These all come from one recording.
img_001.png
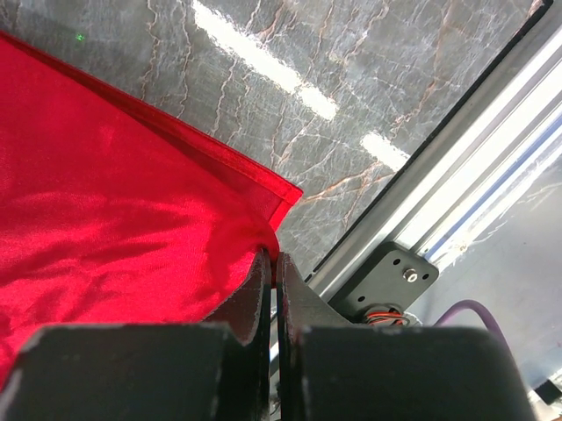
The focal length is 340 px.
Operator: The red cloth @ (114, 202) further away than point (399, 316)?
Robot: No.
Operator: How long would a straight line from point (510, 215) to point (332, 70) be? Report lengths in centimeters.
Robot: 20.7
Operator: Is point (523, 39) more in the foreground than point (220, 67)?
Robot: No.
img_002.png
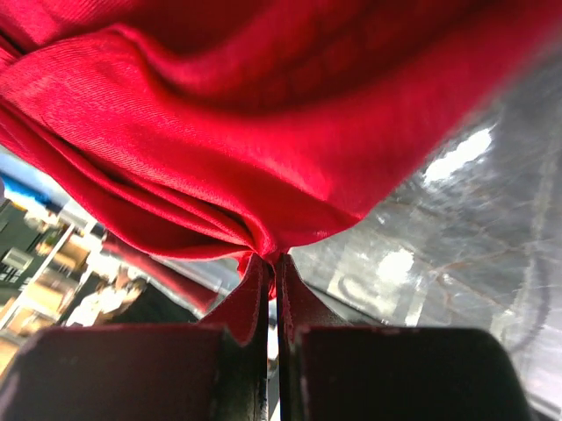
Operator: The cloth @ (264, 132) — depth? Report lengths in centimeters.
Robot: 8.2
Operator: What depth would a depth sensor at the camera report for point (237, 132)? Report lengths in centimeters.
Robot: 8.5
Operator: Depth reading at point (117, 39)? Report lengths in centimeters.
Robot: 8.3
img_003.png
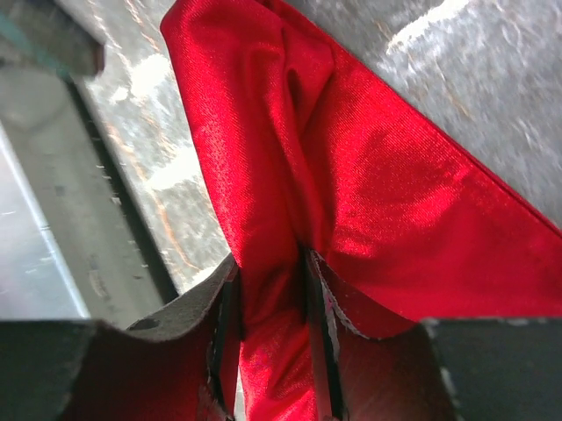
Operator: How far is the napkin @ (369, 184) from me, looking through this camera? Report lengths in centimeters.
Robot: 12.6
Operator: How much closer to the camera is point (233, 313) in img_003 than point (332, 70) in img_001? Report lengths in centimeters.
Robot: 6.8
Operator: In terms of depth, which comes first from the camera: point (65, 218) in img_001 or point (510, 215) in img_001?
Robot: point (65, 218) in img_001
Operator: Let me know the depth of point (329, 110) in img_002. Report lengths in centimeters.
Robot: 7.1
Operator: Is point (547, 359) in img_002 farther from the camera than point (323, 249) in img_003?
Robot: Yes.
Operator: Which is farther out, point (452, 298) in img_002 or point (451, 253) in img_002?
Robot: point (452, 298) in img_002
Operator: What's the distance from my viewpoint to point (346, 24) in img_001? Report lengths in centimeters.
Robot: 16.1
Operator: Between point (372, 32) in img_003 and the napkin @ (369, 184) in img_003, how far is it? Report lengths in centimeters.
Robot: 5.2
